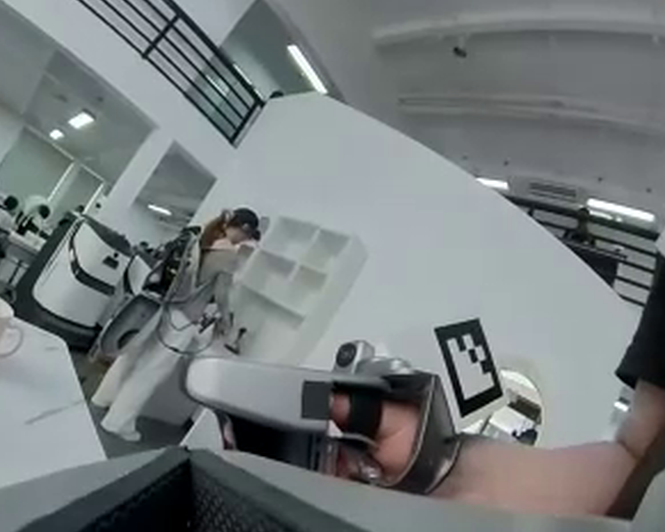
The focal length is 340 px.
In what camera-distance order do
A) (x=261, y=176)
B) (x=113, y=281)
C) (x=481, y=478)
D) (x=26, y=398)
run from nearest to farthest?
(x=481, y=478) → (x=26, y=398) → (x=113, y=281) → (x=261, y=176)

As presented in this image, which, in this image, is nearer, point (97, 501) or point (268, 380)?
point (97, 501)

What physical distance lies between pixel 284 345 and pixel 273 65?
3833 mm

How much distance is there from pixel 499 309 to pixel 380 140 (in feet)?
5.553

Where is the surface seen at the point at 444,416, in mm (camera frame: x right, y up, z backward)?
(62, -76, -182)

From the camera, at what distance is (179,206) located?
14.631 ft

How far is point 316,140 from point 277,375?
11.202 feet

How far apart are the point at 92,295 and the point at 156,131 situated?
202.8 cm

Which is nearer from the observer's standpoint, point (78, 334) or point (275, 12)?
point (78, 334)

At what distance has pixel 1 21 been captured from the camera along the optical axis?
1956 mm

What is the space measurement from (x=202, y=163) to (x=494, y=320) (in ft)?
10.895

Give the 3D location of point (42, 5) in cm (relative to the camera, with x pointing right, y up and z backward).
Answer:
(-234.8, 254.0, -196.7)

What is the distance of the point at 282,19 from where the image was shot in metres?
3.980

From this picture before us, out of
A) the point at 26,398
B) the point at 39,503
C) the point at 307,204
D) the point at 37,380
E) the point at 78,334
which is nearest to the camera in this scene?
the point at 39,503

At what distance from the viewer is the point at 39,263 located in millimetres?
2010

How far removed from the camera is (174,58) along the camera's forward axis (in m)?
3.226

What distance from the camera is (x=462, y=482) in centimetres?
20.0

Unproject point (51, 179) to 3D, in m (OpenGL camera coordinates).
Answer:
(-3.719, 1.307, -3.588)

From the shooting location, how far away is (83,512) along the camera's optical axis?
5.0 cm

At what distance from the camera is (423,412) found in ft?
0.588

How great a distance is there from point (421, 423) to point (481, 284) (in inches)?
84.17

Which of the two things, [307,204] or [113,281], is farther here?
[307,204]

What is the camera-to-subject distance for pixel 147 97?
3054 millimetres
